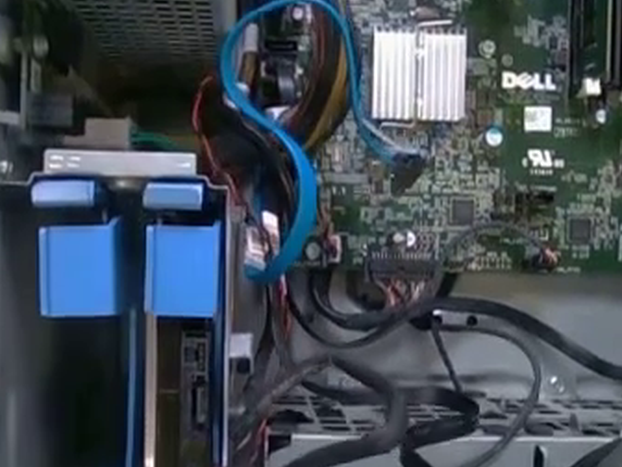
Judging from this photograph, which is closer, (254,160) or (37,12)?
(37,12)

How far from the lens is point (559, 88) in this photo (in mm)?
362

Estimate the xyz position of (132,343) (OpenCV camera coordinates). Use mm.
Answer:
(-58, 36, 234)

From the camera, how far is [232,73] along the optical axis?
0.26 meters

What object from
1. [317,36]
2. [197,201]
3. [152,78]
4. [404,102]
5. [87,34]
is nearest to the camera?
[197,201]

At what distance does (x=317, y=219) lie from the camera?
0.35m

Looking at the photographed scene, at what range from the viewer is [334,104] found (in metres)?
0.29

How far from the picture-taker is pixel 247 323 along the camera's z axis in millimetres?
282

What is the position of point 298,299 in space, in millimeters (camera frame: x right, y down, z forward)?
(-6, 32, 355)

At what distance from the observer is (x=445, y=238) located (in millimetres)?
356

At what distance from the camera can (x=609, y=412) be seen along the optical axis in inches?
12.97

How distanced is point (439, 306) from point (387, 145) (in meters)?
0.08

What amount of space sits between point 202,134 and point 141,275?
7.0cm

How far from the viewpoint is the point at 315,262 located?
35.0 cm

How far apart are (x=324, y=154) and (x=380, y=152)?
0.03m

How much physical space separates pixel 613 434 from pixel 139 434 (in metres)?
0.18

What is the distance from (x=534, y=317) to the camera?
36.4 cm

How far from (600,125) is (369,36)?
0.391ft

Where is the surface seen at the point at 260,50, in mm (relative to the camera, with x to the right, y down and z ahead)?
(-24, -83, 340)

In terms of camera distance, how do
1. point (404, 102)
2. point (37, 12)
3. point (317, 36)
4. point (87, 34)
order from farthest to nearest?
point (404, 102) → point (317, 36) → point (87, 34) → point (37, 12)

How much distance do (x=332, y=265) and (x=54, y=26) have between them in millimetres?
168

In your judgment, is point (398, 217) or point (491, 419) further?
point (398, 217)

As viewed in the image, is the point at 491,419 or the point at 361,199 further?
the point at 361,199
